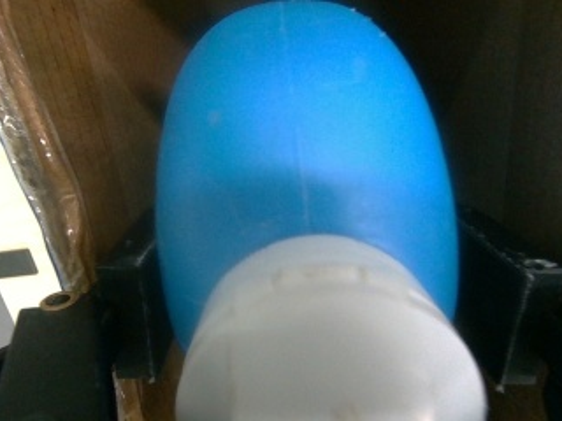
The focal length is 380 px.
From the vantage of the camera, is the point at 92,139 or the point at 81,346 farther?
the point at 92,139

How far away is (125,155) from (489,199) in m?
0.080

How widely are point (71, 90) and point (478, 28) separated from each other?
98mm

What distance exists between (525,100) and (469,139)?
26 mm

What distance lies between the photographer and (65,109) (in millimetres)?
71

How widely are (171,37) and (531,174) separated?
115mm

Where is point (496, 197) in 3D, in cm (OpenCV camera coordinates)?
(4.6, -0.3, 8.3)

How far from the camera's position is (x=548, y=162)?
0.077 metres

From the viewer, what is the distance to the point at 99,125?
0.083 metres

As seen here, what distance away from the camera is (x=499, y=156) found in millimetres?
94

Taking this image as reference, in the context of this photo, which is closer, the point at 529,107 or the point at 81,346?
the point at 81,346

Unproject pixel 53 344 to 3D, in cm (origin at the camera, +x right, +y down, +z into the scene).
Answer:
(-3.6, 2.1, 5.9)

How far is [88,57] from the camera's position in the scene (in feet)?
0.264

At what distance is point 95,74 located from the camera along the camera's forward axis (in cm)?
8.3

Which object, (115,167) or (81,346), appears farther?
(115,167)

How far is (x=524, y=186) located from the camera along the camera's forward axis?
8.6 cm

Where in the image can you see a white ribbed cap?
(327, 337)

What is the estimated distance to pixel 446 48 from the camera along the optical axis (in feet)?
0.382
